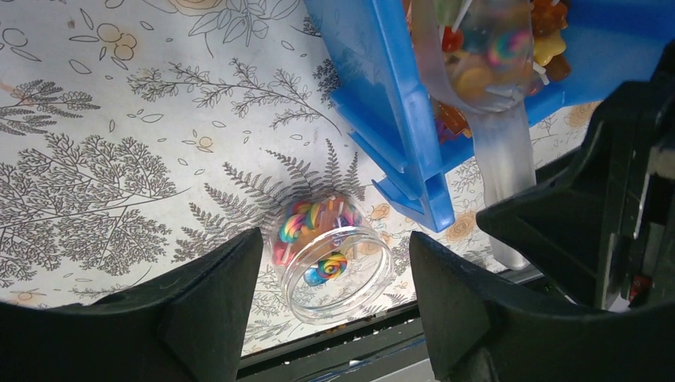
Please report the distance between the fingertips and the translucent plastic scoop at (477, 76). From the fingertips, the distance to the translucent plastic scoop at (477, 76) comes to 10.2 cm.
Figure out the distance from the fingertips to the blue bin at (619, 32). Straight-line range from the fingertips to the blue bin at (619, 32): 18.5 cm.
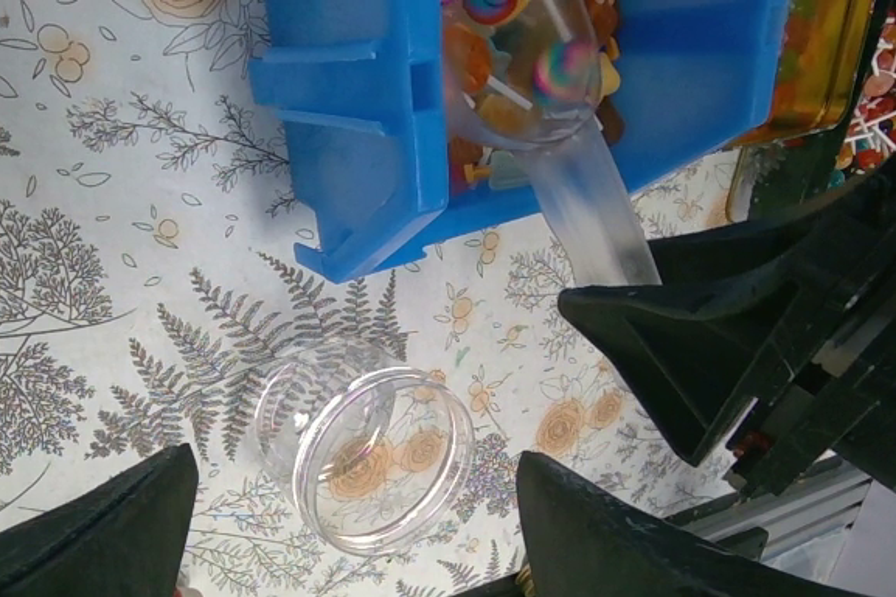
Please report the distance between the fingertips and the blue rectangular plastic bin at (347, 73). From the fingertips, the distance to the blue rectangular plastic bin at (347, 73) comes to 10.8 cm.
Figure out the distance from the fingertips to the translucent plastic scoop at (520, 42). Straight-line range from the fingertips to the translucent plastic scoop at (520, 42): 17.5 cm.
